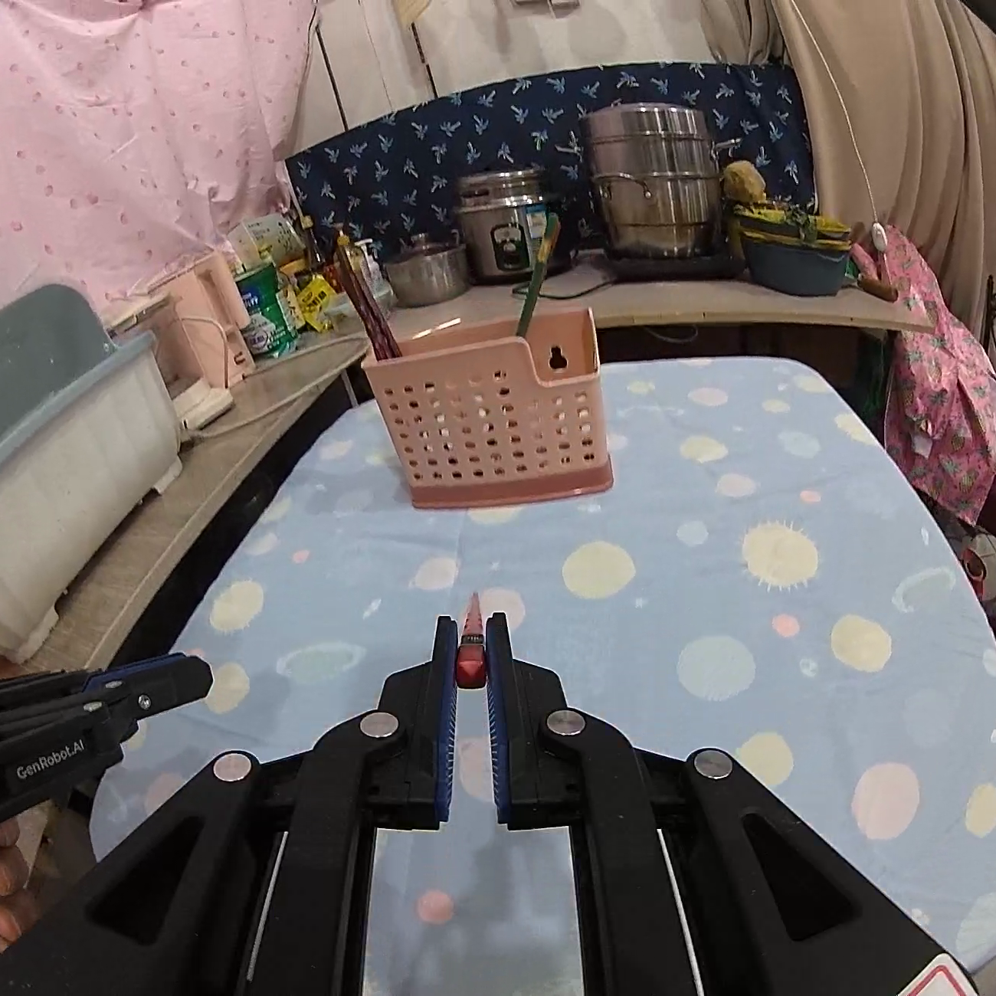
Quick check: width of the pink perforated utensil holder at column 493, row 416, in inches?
About 7.0 in
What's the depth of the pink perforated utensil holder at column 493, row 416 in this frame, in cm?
About 36.8 cm
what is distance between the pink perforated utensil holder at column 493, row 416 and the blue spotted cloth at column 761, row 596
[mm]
About 240 mm
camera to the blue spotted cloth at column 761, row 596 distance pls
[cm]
About 27.3 cm
